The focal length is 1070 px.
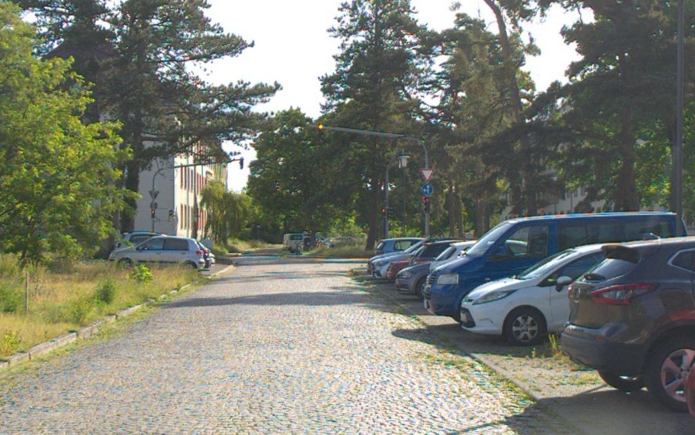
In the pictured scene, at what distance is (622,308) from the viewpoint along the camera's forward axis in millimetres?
10142

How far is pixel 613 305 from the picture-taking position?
1033 cm

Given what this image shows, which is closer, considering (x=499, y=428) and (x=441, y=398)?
(x=499, y=428)

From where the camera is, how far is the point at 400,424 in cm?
881

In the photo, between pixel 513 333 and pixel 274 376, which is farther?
pixel 513 333

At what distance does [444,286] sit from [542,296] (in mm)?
2911

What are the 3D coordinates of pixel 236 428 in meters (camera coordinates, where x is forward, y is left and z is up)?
(8.53, 0.89, -1.61)

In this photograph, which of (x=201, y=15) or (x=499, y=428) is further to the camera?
(x=201, y=15)

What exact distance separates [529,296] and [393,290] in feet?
50.2

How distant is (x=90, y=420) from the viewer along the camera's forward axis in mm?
8848

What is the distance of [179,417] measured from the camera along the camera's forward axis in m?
8.92

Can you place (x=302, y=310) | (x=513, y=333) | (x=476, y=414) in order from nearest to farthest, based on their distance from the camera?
(x=476, y=414), (x=513, y=333), (x=302, y=310)

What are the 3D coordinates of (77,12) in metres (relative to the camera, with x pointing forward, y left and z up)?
(57.05, 14.43, 10.41)

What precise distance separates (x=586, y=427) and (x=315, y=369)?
3951mm

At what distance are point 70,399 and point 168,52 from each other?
2016 inches

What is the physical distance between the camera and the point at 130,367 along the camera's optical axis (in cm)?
1279

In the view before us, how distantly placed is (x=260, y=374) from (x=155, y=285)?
16.7m

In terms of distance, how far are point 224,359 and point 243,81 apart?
5099 centimetres

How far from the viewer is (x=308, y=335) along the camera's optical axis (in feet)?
55.3

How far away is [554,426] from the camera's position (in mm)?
9452

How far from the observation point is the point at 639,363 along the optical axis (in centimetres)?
1011

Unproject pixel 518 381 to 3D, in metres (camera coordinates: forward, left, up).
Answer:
(12.06, -1.92, -1.76)

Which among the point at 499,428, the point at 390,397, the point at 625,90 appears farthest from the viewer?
the point at 625,90
